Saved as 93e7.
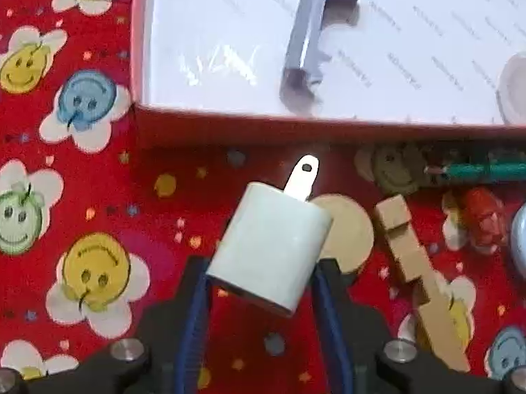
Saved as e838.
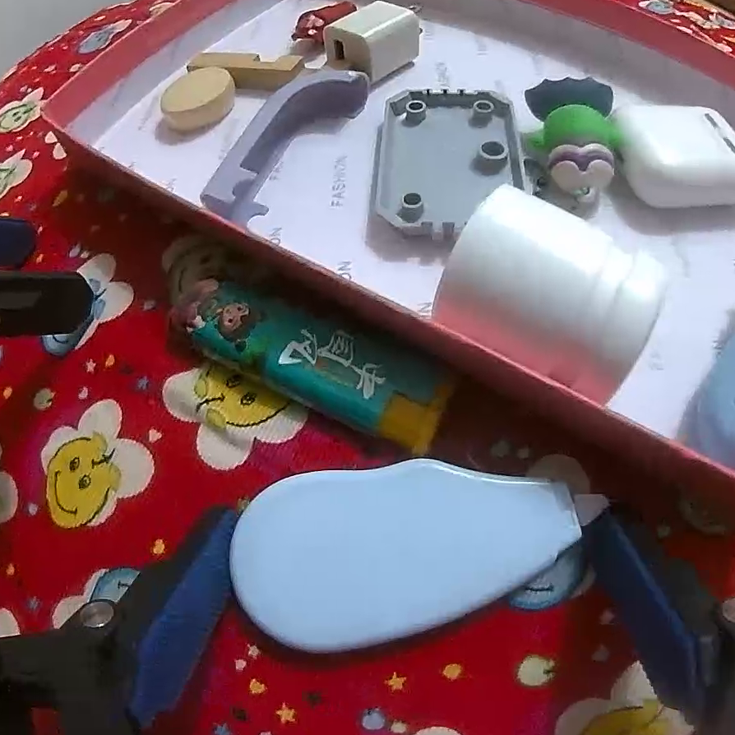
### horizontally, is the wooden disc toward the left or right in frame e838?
Left

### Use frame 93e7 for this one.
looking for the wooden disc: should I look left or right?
Right

